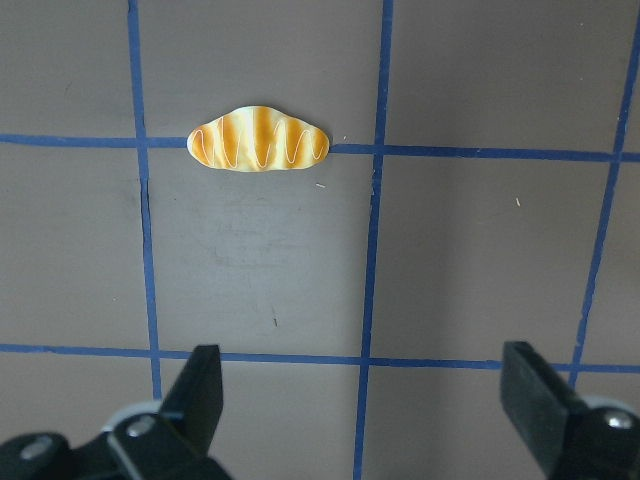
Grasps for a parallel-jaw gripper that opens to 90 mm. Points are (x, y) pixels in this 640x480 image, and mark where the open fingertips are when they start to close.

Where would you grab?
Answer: [[258, 95], [261, 179]]

